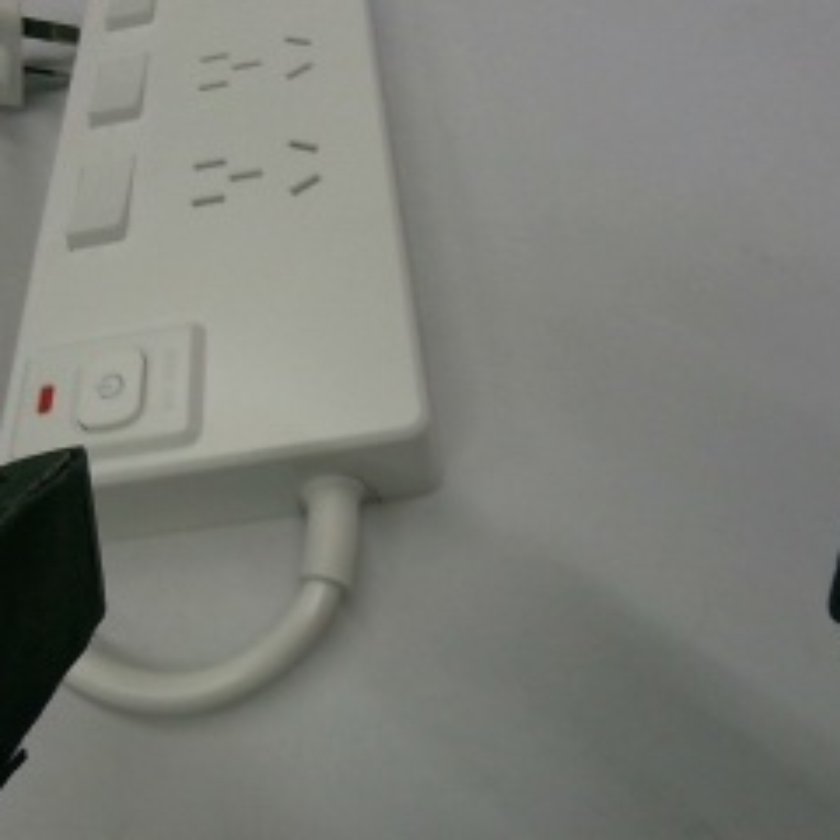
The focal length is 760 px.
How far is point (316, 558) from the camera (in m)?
0.142
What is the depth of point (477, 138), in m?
0.215
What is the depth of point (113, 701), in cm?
13.9
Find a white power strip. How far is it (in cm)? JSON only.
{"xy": [218, 358], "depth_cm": 15.4}
